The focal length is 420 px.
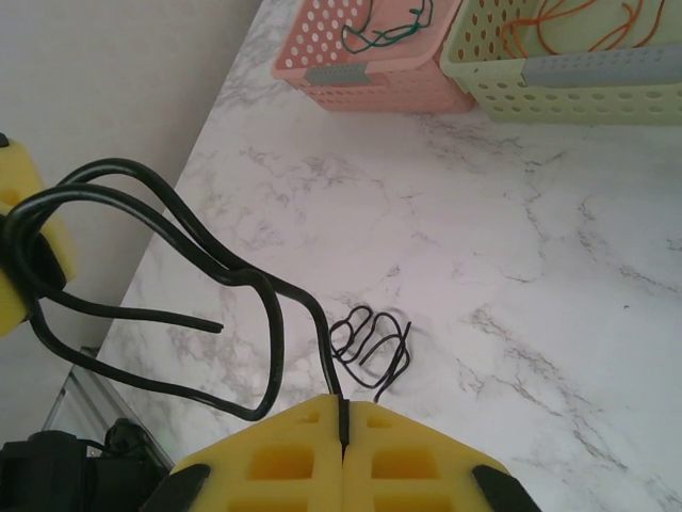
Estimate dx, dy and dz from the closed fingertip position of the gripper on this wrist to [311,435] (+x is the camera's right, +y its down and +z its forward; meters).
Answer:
(-0.005, -0.005, -0.020)

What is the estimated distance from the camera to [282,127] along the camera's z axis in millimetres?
544

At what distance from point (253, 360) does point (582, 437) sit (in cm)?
30.0

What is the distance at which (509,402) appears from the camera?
274 millimetres

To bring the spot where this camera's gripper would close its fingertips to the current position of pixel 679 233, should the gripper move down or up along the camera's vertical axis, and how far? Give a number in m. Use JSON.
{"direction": "up", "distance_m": 0.051}

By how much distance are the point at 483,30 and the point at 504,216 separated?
0.145 m

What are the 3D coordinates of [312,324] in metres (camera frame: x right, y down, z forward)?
(-0.027, 0.062, 0.401)

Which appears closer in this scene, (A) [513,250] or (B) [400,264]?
(A) [513,250]

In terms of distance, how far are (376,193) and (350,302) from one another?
0.109m

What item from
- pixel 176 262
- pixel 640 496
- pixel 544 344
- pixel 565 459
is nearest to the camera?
pixel 640 496

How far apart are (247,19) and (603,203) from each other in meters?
0.721

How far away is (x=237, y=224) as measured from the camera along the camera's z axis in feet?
1.753

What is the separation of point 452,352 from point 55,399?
26.94 inches

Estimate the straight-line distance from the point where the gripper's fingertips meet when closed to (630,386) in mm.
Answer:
223

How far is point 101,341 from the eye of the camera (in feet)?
2.323

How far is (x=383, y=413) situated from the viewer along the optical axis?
8.2cm

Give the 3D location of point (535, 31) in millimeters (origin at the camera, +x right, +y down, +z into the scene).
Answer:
(164, -192, 352)

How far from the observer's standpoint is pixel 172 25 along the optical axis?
0.680 metres

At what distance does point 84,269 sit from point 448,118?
23.45 inches

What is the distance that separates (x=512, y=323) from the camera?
11.40 inches

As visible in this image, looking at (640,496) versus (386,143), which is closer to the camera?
(640,496)

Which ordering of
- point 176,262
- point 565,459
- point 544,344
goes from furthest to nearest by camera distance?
point 176,262
point 544,344
point 565,459

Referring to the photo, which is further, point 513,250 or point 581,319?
point 513,250

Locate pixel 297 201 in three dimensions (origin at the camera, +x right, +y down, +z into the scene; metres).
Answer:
(-0.049, -0.066, 0.476)

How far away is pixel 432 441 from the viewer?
0.233 feet

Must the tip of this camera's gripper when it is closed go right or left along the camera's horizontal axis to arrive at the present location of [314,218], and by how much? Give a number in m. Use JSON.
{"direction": "left", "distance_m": 0.028}

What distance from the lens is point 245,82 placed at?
2.136 feet
